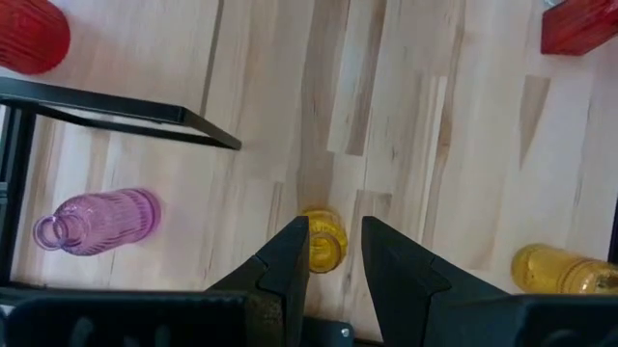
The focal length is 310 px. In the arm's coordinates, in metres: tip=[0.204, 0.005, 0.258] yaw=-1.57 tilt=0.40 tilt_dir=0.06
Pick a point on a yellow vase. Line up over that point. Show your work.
Yellow vase: at (322, 240)
Where the gripper would land: (326, 202)
Gap right in the picture ≈ -0.006 m
Gap up in the picture ≈ -0.030 m
Picture right, in the arm's axes = (cos(yaw), sin(yaw)) = (cos(-1.57), sin(-1.57)) = (0.001, -1.000)
Picture up, in the arm's axes = (-sin(yaw), cos(yaw)) = (1.000, 0.001)
Move = gap right × picture right + gap up × picture up = -0.006 × (0.001, -1.000) + (-0.030) × (1.000, 0.001) = (-0.030, 0.006) m
Goal = tip + move = (0.204, 0.005) + (-0.030, 0.006) = (0.174, 0.011) m
Distance to move = √((-0.030)² + 0.006²) = 0.031 m
Lined up before moving (within 0.02 m)? 0.031 ≥ 0.02, so no
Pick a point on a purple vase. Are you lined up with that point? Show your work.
Purple vase: at (97, 221)
Where the gripper would land: (326, 202)
Gap right in the picture ≈ -0.217 m
Gap up in the picture ≈ -0.014 m
Picture right, in the arm's axes = (cos(yaw), sin(yaw)) = (cos(-1.57), sin(-1.57)) = (0.001, -1.000)
Picture up, in the arm's axes = (-sin(yaw), cos(yaw)) = (1.000, 0.001)
Move = gap right × picture right + gap up × picture up = -0.217 × (0.001, -1.000) + (-0.014) × (1.000, 0.001) = (-0.014, 0.217) m
Goal = tip + move = (0.204, 0.005) + (-0.014, 0.217) = (0.190, 0.222) m
Distance to move = √((-0.014)² + 0.217²) = 0.217 m
Lined up (within 0.02 m)? 0.217 ≥ 0.02, so no
